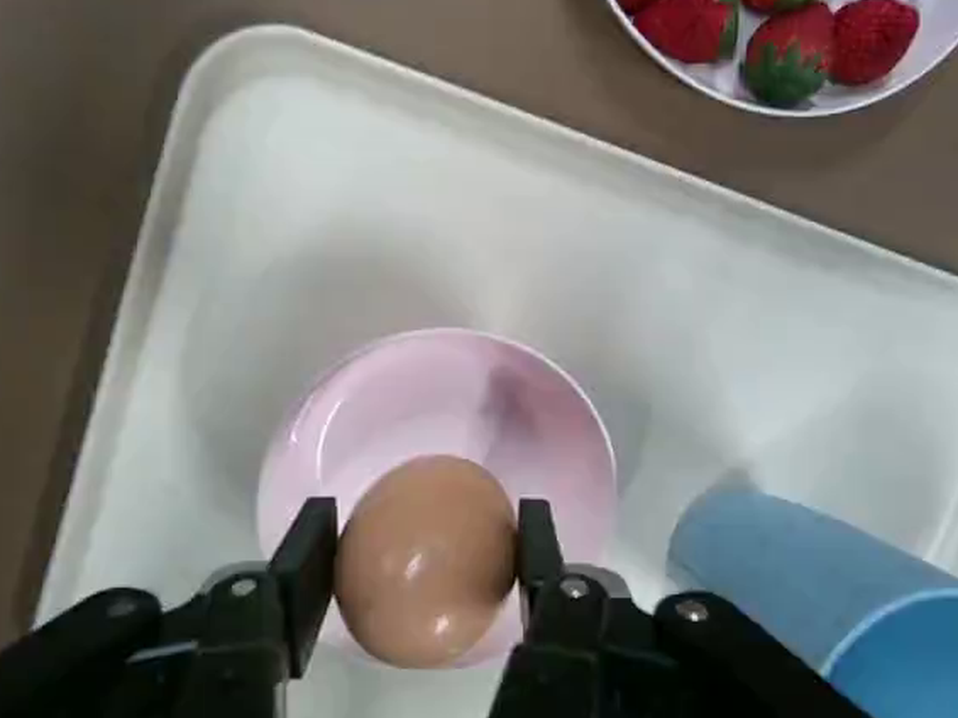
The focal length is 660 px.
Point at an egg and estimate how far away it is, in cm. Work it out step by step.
Position in the image: (422, 532)
Opposite edges: (425, 458), (425, 668)
Apparent span = 668 - 458 = 210 px
Real span ≈ 4.4 cm
Depth = focal length × real span / apparent span = 660 × 4.4 / 210 = 13.8 cm
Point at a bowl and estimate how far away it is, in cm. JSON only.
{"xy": [505, 402], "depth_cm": 24.1}
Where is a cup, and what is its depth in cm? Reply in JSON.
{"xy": [809, 596], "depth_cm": 20.6}
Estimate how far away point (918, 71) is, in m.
0.249
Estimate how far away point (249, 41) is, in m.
0.224
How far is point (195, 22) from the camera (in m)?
0.229
